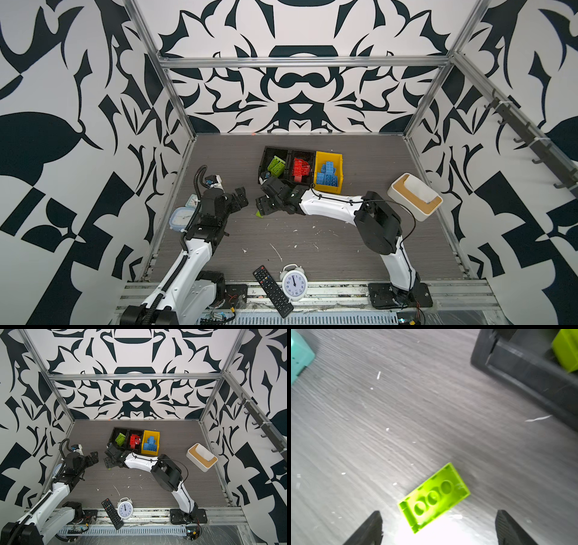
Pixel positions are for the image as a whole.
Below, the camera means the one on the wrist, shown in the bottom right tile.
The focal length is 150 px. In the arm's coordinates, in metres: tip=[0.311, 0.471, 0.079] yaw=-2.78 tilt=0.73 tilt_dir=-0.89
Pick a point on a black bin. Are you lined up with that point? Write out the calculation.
Black bin: pixel (539, 386)
Where the gripper would land, going straight down: (453, 501)
Error right in the image ≈ 0.074 m
Error up in the image ≈ 0.084 m
Image right, in the arm's axes = (cos(yaw), sin(yaw)) = (cos(-2.78), sin(-2.78)) = (-0.935, -0.354)
Image up, in the arm's axes = (-sin(yaw), cos(yaw)) = (0.354, -0.935)
Move = error right · image right + error up · image up = 0.074 · (-0.935, -0.354) + 0.084 · (0.354, -0.935) = (-0.039, -0.105) m
New position = tip + move = (0.311, 0.471) + (-0.039, -0.105) = (0.272, 0.366) m
Distance to move = √((-0.039)² + (-0.105)²) = 0.112 m
Lined up (within 0.02 m)? 0.112 ≥ 0.02, so no
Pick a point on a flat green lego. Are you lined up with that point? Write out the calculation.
Flat green lego: pixel (434, 497)
Where the gripper would land, going straight down: (453, 501)
Error right in the image ≈ -0.018 m
Error up in the image ≈ 0.004 m
Image right, in the arm's axes = (cos(yaw), sin(yaw)) = (cos(-2.78), sin(-2.78)) = (-0.935, -0.354)
Image up, in the arm's axes = (-sin(yaw), cos(yaw)) = (0.354, -0.935)
Move = error right · image right + error up · image up = -0.018 · (-0.935, -0.354) + 0.004 · (0.354, -0.935) = (0.018, 0.003) m
New position = tip + move = (0.311, 0.471) + (0.018, 0.003) = (0.329, 0.474) m
Distance to move = √(0.018² + 0.003²) = 0.018 m
Lined up (within 0.02 m)? 0.018 < 0.02, so yes
